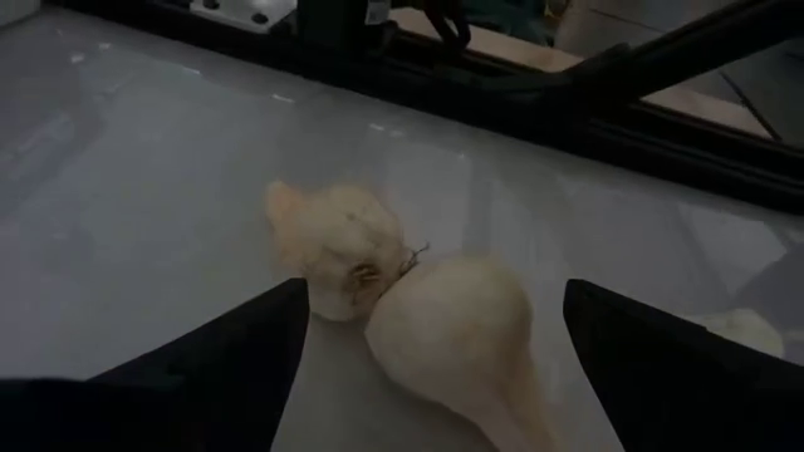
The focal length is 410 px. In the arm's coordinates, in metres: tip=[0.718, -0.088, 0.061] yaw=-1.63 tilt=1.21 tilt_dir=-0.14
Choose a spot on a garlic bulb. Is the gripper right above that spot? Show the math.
Garlic bulb: pixel (447, 330)
Where the gripper would land: (442, 300)
Error right in the image ≈ 0.002 m
Error up in the image ≈ -0.007 m
Image right, in the arm's axes = (cos(yaw), sin(yaw)) = (cos(-1.63), sin(-1.63)) = (-0.059, -0.998)
Image up, in the arm's axes = (-sin(yaw), cos(yaw)) = (0.998, -0.059)
Move = error right * image right + error up * image up = 0.002 * (-0.059, -0.998) + (-0.007) * (0.998, -0.059) = (-0.007, -0.002) m
New position = tip + move = (0.718, -0.088) + (-0.007, -0.002) = (0.711, -0.090) m
Distance to move = sqrt((-0.007)^2 + (-0.002)^2) = 0.007 m
Lined up (within 0.02 m)? 0.007 < 0.02, so yes
